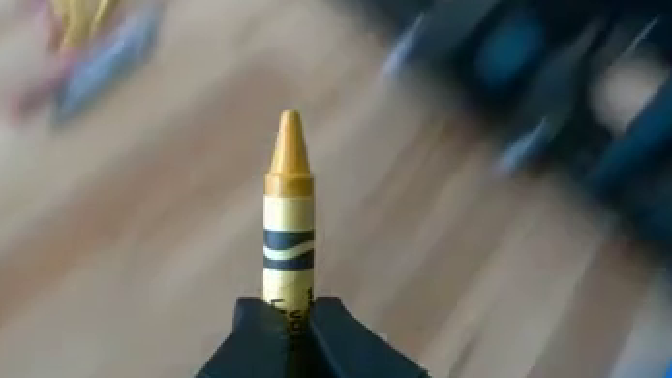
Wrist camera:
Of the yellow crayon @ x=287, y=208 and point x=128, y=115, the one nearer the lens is the yellow crayon @ x=287, y=208.
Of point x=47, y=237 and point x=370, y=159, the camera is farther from point x=370, y=159.
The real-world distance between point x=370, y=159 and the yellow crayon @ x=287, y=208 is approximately 31.2 centimeters.
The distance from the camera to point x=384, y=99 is 44.4 centimeters.
